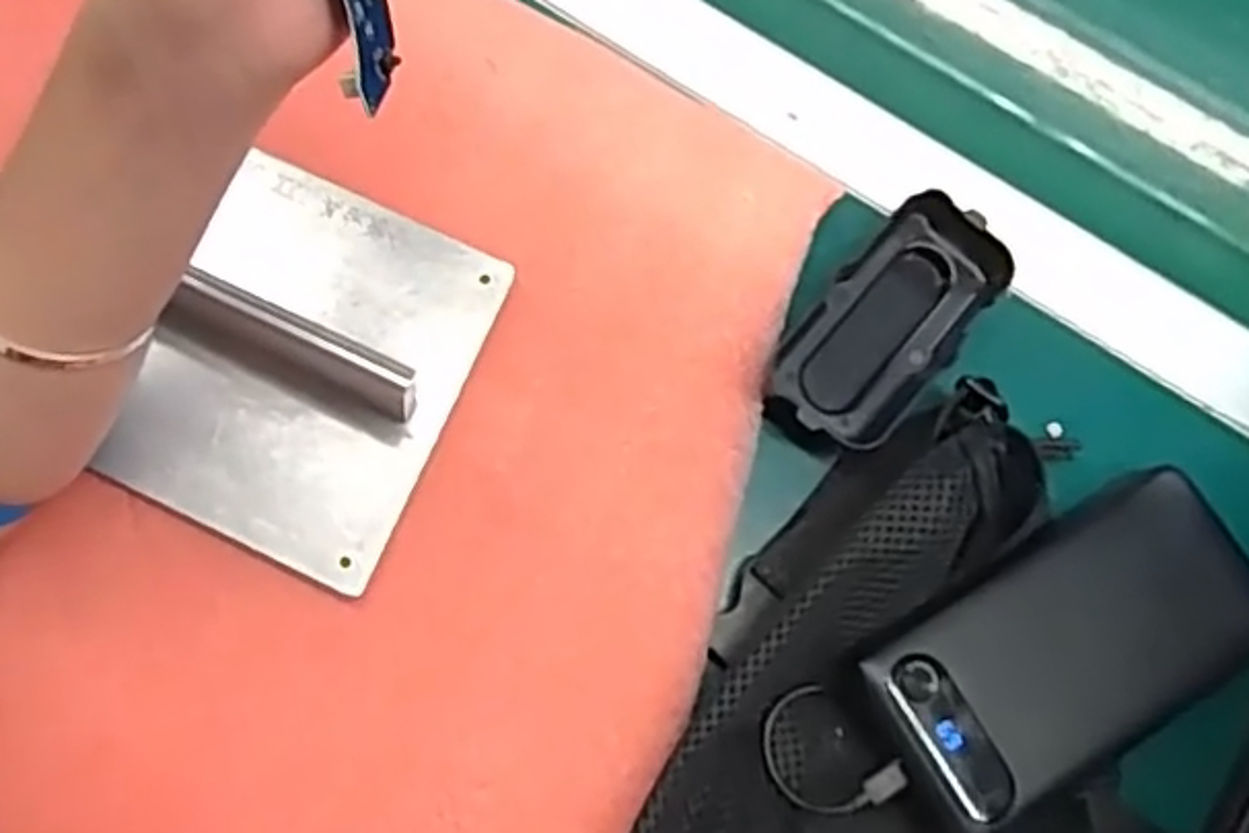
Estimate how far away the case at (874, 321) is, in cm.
45.7
